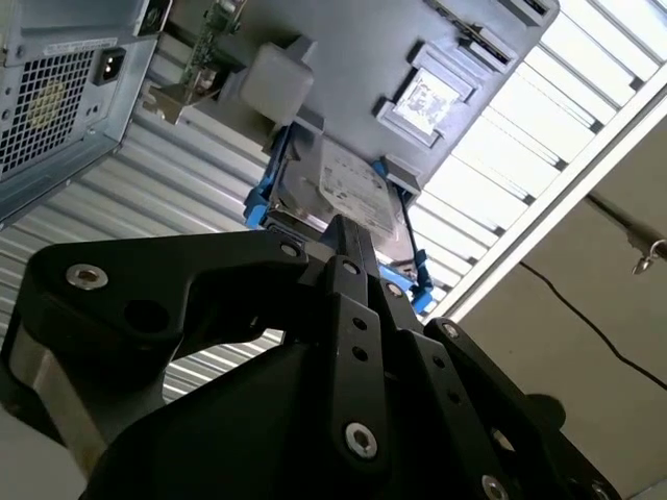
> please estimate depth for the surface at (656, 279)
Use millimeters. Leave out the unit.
1431
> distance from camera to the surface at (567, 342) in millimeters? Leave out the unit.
1589
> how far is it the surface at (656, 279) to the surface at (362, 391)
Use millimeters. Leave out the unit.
1769
